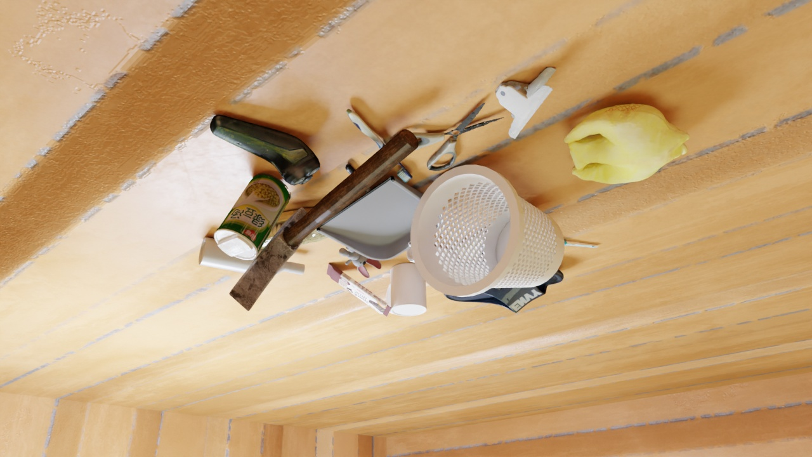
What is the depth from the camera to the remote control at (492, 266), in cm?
106.6
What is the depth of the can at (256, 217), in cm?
86.4
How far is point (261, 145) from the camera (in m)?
0.75
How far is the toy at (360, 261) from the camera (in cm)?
114.1
